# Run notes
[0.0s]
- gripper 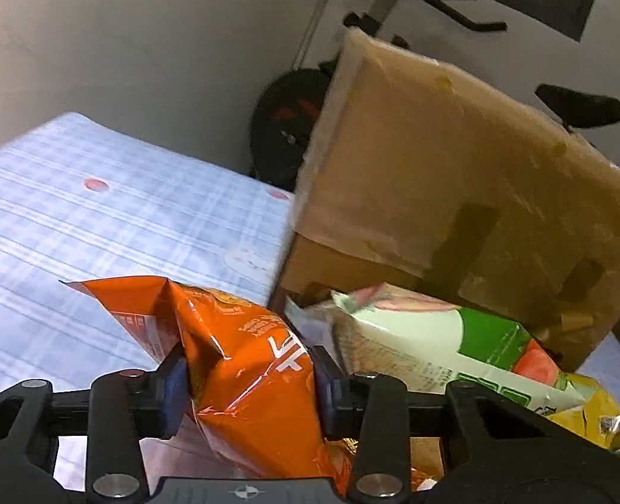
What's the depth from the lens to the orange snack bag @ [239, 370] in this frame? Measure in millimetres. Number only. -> 120
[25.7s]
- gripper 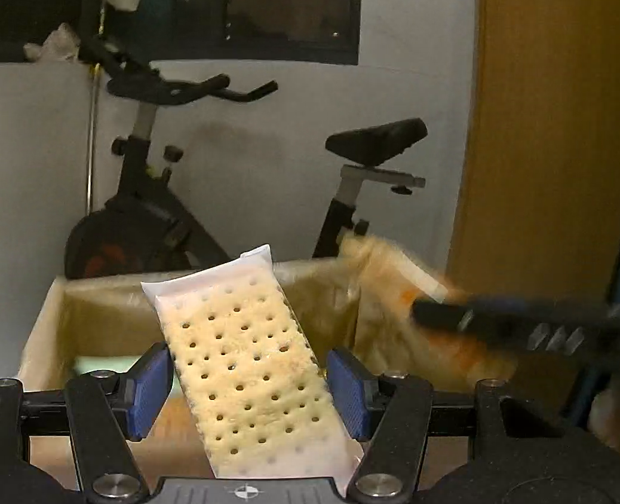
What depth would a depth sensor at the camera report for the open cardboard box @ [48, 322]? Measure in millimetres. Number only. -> 264
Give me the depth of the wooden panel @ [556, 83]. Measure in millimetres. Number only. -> 574
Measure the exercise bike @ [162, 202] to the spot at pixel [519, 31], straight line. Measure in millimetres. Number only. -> 957
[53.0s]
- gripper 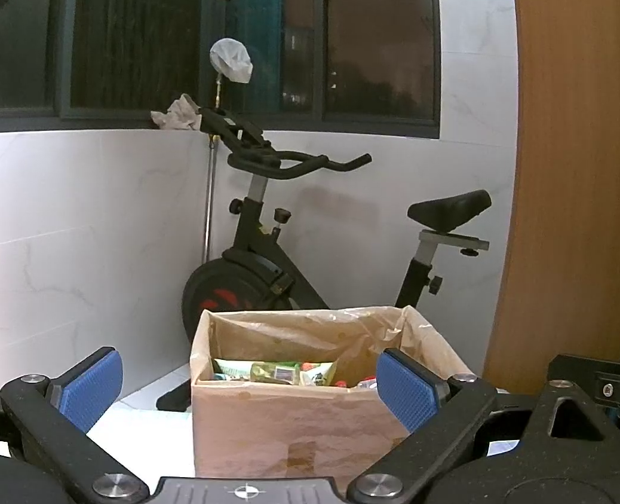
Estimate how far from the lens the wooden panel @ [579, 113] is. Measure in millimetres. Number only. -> 681
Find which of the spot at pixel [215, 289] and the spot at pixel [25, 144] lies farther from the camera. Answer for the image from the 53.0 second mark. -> spot at pixel [215, 289]
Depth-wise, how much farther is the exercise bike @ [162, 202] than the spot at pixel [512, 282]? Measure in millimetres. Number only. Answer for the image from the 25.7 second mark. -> 475
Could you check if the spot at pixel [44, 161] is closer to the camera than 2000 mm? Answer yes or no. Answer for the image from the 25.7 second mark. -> Yes.
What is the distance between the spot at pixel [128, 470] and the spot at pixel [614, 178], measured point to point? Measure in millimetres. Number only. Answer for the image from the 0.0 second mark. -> 345
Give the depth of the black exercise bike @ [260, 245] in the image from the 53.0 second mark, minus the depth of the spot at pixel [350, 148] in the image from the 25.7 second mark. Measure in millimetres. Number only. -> 464
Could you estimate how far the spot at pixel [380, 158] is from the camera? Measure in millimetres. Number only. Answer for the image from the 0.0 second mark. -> 291
